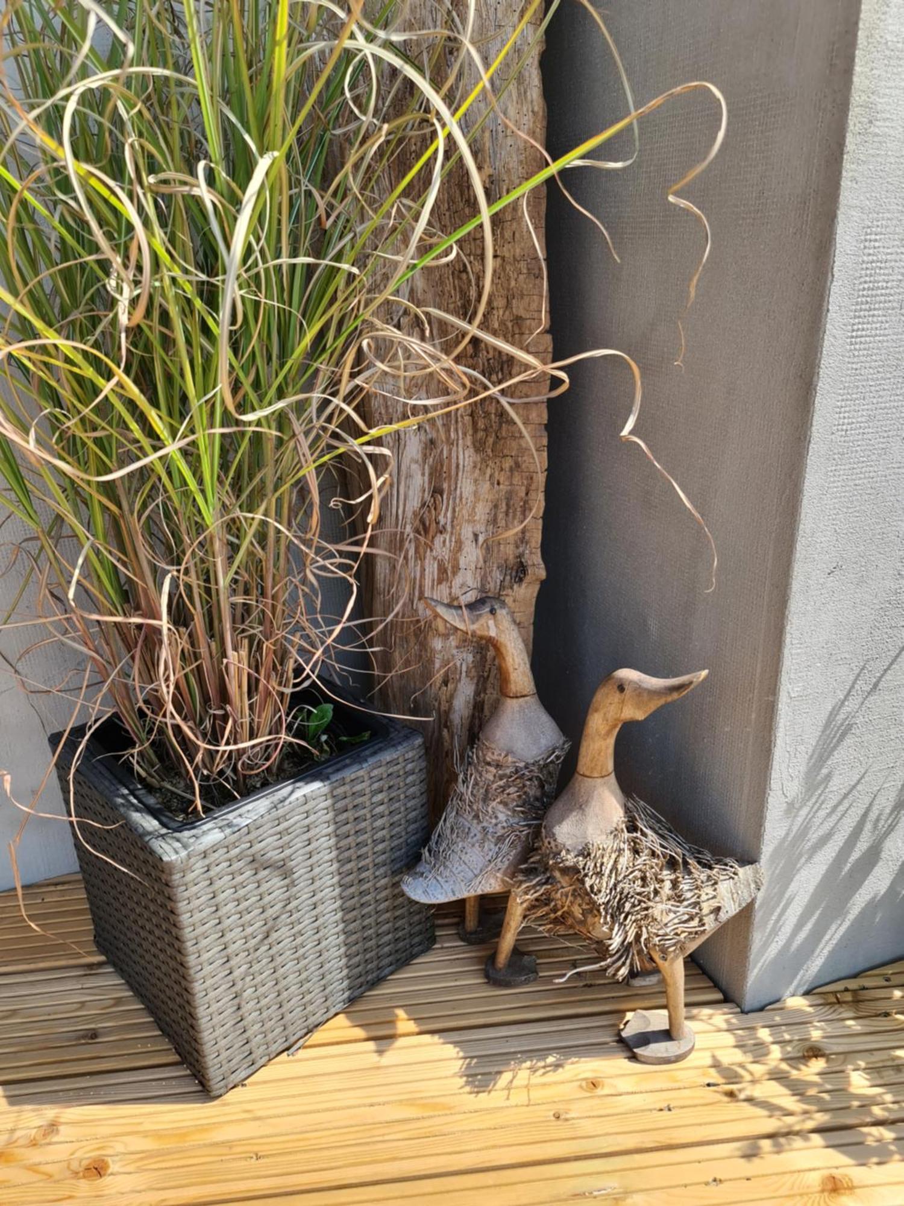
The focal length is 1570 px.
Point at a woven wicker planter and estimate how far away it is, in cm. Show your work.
Pixel: (257, 897)
Edge pixels: (101, 948), (423, 839)
Size in the image = √((423 − 101)² + (948 − 839)²) = 340 px
True size ≈ 38.2 cm
Distance from the camera = focal length × true size / size in the image = 1570 × 38.2 / 340 = 176.4 cm
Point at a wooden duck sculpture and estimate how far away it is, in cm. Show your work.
Pixel: (630, 868)
Edge pixels: (598, 687), (663, 1060)
Size in the image = √((663 − 598)² + (1060 − 687)²) = 379 px
True size ≈ 41.8 cm
Distance from the camera = focal length × true size / size in the image = 1570 × 41.8 / 379 = 173.2 cm
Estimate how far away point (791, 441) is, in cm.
159.6
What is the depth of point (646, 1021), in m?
1.816
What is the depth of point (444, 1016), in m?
1.850
